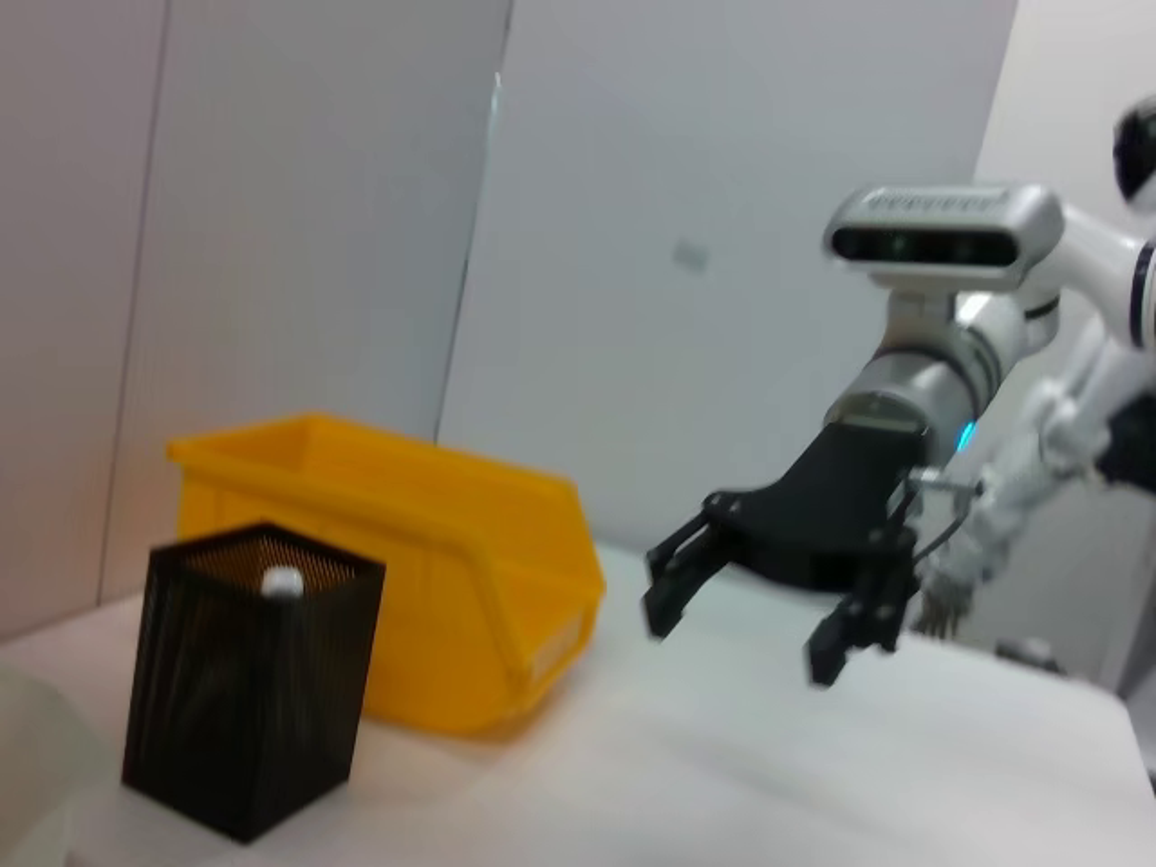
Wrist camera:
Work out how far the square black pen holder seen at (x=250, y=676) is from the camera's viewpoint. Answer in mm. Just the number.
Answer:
441
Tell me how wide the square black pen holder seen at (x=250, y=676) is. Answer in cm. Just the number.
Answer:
9.7
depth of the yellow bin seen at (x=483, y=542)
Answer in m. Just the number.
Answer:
0.536
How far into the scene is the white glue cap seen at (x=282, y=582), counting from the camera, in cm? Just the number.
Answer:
44.0
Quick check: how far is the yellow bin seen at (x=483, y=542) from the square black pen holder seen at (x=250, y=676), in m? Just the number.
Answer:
0.135
